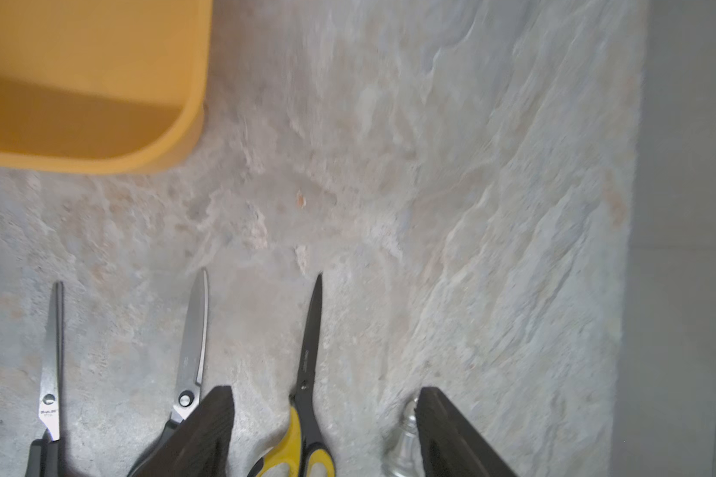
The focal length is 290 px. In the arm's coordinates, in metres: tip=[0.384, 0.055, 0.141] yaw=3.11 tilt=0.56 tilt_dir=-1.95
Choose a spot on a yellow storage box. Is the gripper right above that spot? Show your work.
Yellow storage box: at (64, 50)
Where the gripper would land: (291, 312)
Offset right in the picture ~ -0.151 m
Offset up in the picture ~ 0.164 m
Picture right, in the arm's axes = (cos(yaw), sin(yaw)) = (cos(3.11), sin(3.11)) = (-1.000, 0.032)
Picture up, in the arm's axes = (-sin(yaw), cos(yaw)) = (-0.032, -1.000)
Move = offset right * picture right + offset up * picture up = -0.151 * (-1.000, 0.032) + 0.164 * (-0.032, -1.000) = (0.146, -0.169) m
Goal = tip + move = (0.384, 0.055) + (0.146, -0.169) = (0.530, -0.114) m
Length of the move = sqrt(0.146**2 + (-0.169)**2) = 0.223 m
Lined up (within 0.02 m)? 0.223 >= 0.02, so no
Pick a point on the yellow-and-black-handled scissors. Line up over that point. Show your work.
Yellow-and-black-handled scissors: at (300, 450)
Where the gripper would land: (291, 312)
Offset right in the picture ~ 0.009 m
Offset up in the picture ~ -0.096 m
Picture right, in the arm's axes = (cos(yaw), sin(yaw)) = (cos(3.11), sin(3.11)) = (-1.000, 0.032)
Picture up, in the arm's axes = (-sin(yaw), cos(yaw)) = (-0.032, -1.000)
Move = offset right * picture right + offset up * picture up = 0.009 * (-1.000, 0.032) + (-0.096) * (-0.032, -1.000) = (-0.006, 0.096) m
Goal = tip + move = (0.384, 0.055) + (-0.006, 0.096) = (0.378, 0.151) m
Length of the move = sqrt((-0.006)**2 + 0.096**2) = 0.096 m
Lined up to begin with (within 0.02 m)? 0.096 >= 0.02, so no
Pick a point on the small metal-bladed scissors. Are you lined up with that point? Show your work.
Small metal-bladed scissors: at (194, 339)
Where the gripper would land: (291, 312)
Offset right in the picture ~ -0.069 m
Offset up in the picture ~ -0.015 m
Picture right, in the arm's axes = (cos(yaw), sin(yaw)) = (cos(3.11), sin(3.11)) = (-1.000, 0.032)
Picture up, in the arm's axes = (-sin(yaw), cos(yaw)) = (-0.032, -1.000)
Move = offset right * picture right + offset up * picture up = -0.069 * (-1.000, 0.032) + (-0.015) * (-0.032, -1.000) = (0.069, 0.013) m
Goal = tip + move = (0.384, 0.055) + (0.069, 0.013) = (0.453, 0.068) m
Length of the move = sqrt(0.069**2 + 0.013**2) = 0.070 m
Lined up (within 0.02 m)? 0.070 >= 0.02, so no
